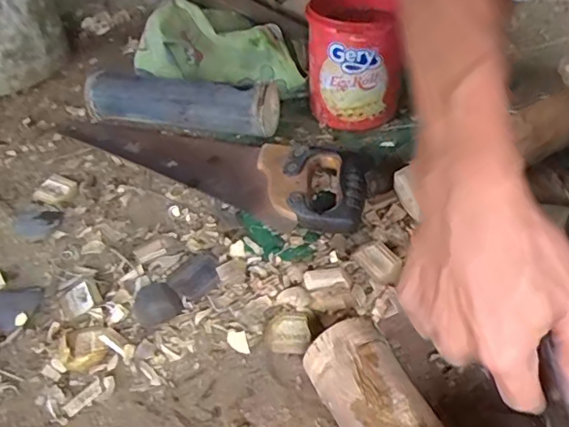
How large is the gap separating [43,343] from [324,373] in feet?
0.911

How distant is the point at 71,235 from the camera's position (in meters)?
0.620

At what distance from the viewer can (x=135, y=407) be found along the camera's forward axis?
1.514ft

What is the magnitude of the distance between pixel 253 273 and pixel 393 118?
353 mm

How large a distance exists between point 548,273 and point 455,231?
48 mm

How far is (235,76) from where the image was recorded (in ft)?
2.715

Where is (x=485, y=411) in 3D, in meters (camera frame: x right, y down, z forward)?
(0.170, 0.168, 0.443)

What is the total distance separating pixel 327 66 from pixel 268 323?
0.362 m

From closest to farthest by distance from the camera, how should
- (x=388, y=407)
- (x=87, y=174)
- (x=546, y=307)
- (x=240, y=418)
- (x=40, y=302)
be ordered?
(x=546, y=307)
(x=388, y=407)
(x=240, y=418)
(x=40, y=302)
(x=87, y=174)

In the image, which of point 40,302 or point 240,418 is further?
point 40,302

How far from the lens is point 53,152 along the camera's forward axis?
741 mm

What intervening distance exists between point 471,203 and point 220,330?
12.26 inches

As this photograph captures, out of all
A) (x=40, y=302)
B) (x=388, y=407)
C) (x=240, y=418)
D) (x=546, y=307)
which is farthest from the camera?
(x=40, y=302)

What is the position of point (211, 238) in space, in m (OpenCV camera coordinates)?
(-0.082, 0.028, 0.593)

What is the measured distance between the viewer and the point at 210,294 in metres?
0.528

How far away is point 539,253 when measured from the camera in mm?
255

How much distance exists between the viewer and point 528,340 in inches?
10.01

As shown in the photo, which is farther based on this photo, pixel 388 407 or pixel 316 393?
pixel 316 393

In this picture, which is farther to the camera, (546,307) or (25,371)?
(25,371)

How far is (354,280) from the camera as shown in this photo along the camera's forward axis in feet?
1.757

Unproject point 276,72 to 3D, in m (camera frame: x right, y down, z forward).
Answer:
(-0.011, -0.206, 0.767)

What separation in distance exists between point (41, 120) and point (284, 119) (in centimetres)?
36.9

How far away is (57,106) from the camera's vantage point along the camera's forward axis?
0.823 meters
